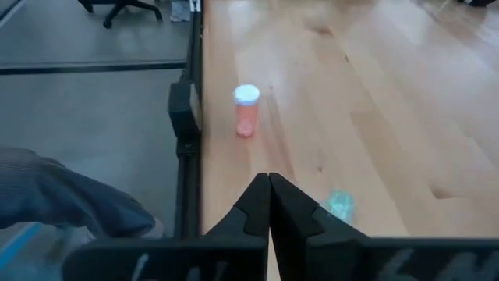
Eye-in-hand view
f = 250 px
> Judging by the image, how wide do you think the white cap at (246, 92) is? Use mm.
The white cap at (246, 92): about 26 mm.
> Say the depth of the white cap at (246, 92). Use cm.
I'd say 26.3 cm.
